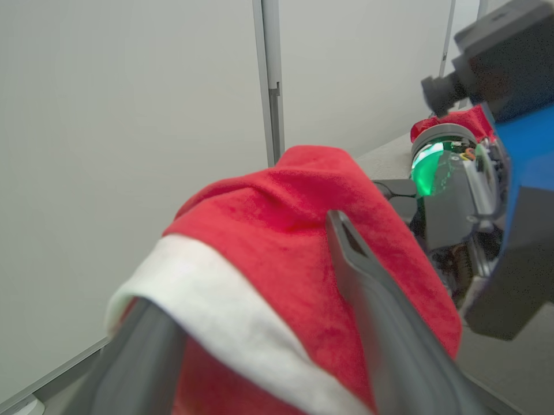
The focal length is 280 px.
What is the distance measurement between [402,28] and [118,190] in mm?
1078

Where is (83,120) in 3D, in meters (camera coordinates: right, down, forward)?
(-0.315, -0.143, 0.452)

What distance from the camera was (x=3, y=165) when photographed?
40.1 cm

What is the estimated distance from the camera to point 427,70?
1.227 m

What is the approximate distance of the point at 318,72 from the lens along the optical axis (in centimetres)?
78.5

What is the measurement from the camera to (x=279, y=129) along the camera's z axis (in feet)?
2.496

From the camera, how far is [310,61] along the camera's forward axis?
74.8 centimetres

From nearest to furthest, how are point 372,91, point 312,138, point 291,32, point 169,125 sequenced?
1. point 169,125
2. point 291,32
3. point 312,138
4. point 372,91

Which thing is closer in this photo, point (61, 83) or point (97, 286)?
point (61, 83)

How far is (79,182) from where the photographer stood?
47.7cm

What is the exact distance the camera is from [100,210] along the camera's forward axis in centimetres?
51.5

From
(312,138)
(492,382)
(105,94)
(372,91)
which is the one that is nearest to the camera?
(492,382)

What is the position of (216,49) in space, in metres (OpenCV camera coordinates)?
(-0.125, -0.324, 0.564)

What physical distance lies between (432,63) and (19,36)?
1.449m

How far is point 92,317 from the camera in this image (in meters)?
0.572

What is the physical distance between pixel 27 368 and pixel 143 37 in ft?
2.095

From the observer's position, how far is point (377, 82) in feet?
3.268

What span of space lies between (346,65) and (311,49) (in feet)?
0.561

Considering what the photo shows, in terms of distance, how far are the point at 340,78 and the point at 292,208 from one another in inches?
34.37

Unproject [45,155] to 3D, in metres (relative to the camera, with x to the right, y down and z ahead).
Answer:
(-0.362, -0.081, 0.433)

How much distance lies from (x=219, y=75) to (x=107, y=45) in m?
0.212

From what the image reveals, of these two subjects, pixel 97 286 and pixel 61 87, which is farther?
pixel 97 286

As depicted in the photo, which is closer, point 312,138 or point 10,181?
point 10,181
